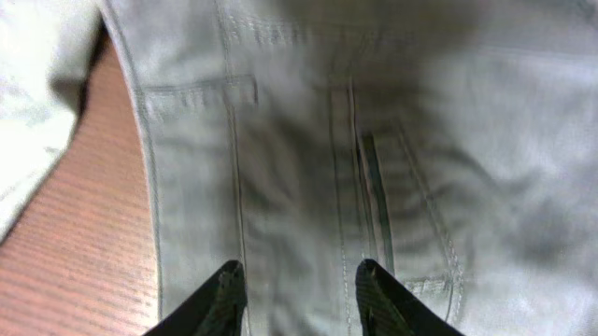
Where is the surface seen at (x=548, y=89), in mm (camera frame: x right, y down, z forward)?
(118, -38, 144)

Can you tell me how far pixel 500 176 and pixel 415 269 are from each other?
0.059m

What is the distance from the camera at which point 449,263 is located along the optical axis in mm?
125

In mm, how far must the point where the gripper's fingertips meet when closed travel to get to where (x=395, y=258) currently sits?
51

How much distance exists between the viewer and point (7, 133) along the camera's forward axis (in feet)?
0.457

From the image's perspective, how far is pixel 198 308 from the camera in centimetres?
6.3

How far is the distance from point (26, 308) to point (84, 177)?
72 mm

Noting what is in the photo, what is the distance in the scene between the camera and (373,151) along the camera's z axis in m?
0.134

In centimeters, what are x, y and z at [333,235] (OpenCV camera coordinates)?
(1.3, 2.9, 13.1)

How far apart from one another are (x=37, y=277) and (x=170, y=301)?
7.7cm

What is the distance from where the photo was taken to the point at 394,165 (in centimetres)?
13.3

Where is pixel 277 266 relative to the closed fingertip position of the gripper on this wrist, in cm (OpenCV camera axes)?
(-1.0, 0.9, 3.6)

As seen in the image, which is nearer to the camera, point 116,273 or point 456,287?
point 456,287

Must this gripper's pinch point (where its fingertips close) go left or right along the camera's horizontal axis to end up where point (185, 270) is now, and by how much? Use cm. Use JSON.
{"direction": "left", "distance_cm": 5.1}

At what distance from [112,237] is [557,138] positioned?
0.223 metres

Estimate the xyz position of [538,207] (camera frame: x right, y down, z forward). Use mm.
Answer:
(109, 18, 138)

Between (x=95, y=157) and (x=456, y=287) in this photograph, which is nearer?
(x=456, y=287)

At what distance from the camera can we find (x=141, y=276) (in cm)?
15.6

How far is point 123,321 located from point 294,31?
0.557 ft

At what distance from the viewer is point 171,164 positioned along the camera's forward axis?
13.6 cm

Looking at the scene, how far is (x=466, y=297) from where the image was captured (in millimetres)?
124

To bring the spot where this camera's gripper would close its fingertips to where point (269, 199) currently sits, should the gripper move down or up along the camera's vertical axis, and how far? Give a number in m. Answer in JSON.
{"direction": "up", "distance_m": 0.020}

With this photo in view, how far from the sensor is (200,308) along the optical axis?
0.063 meters

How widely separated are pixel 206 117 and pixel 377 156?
0.079 meters
